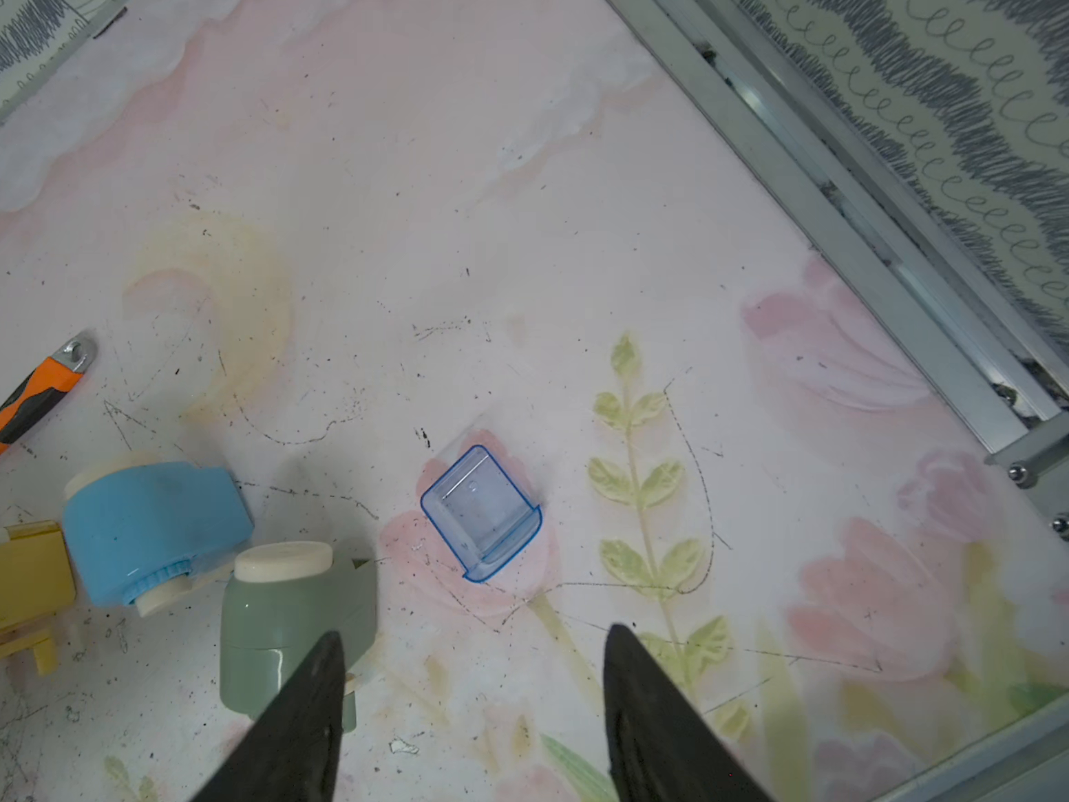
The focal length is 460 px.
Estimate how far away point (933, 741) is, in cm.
23.1
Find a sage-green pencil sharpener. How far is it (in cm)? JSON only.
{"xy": [303, 592], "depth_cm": 22.7}
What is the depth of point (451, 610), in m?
0.286
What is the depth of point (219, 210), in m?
0.348
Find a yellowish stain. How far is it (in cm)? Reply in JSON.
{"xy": [206, 244], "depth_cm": 34.8}
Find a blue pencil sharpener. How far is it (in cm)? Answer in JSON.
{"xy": [486, 517], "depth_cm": 28.6}
